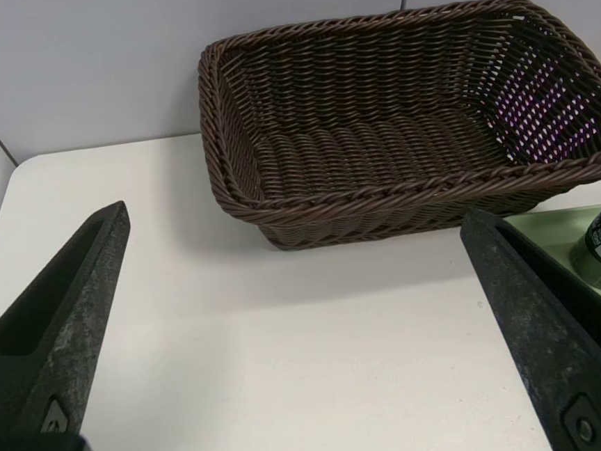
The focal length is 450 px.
Input: Check: the spot at (x=321, y=12) nearer than 20 cm to camera?
Output: no
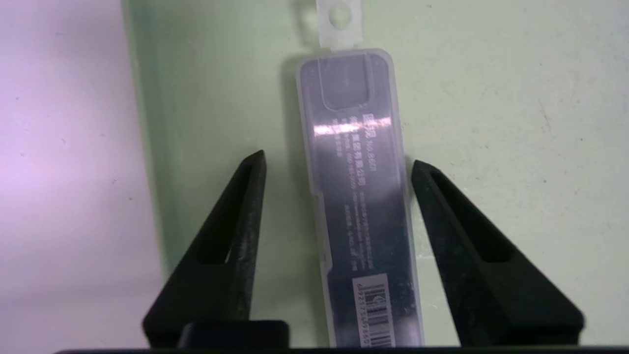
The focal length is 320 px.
Input: Check: the barcode label located at (x=374, y=312) nearer than 26 cm to camera?
Output: yes
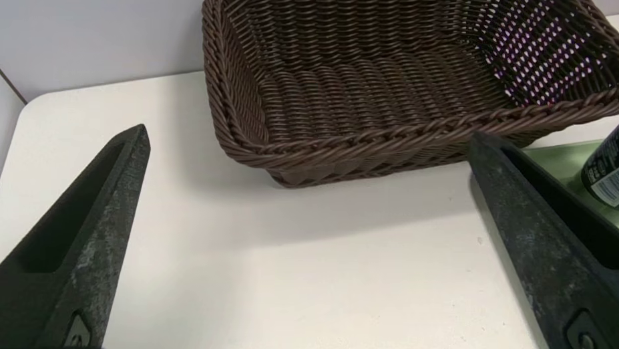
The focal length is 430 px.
Input: Check: the brown basket located at (x=415, y=51) nearer than 80 cm to camera?
Output: yes
